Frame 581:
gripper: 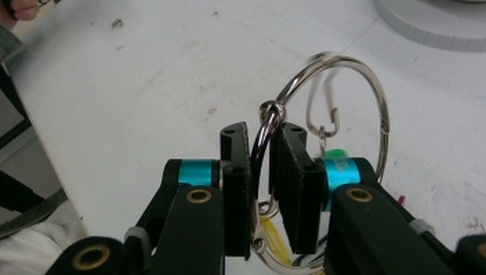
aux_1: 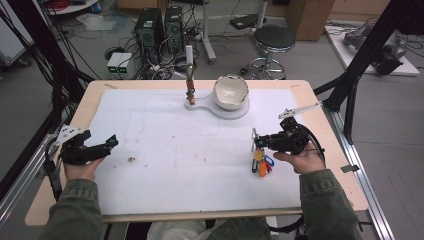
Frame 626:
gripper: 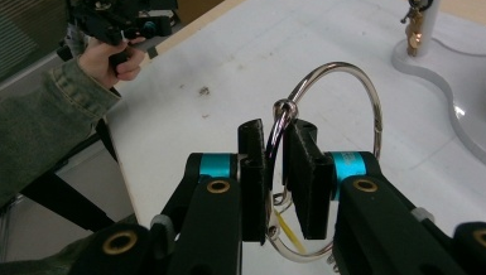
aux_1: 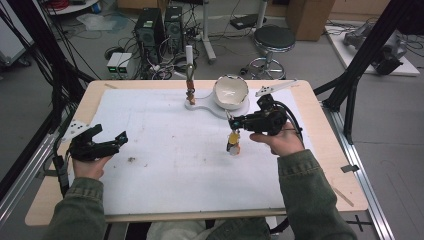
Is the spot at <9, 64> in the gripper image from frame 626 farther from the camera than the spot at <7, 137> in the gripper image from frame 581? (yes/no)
yes
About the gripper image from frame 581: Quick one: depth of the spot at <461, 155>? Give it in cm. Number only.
21.7
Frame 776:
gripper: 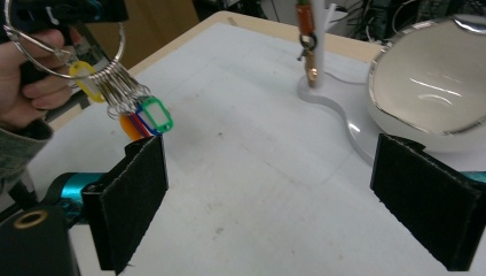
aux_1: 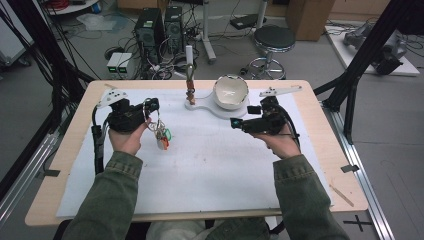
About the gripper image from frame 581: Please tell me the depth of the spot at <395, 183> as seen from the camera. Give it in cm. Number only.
21.9
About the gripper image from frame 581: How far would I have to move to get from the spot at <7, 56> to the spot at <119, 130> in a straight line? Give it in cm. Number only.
23.0
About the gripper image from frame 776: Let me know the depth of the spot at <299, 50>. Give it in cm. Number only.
46.6
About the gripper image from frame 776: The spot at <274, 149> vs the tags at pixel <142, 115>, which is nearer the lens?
tags at pixel <142, 115>
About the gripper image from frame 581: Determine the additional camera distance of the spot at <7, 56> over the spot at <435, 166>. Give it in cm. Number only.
17.6
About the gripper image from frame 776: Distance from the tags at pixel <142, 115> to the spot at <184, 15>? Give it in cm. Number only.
131.3
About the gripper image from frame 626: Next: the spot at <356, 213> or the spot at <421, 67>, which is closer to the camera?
spot at <356, 213>
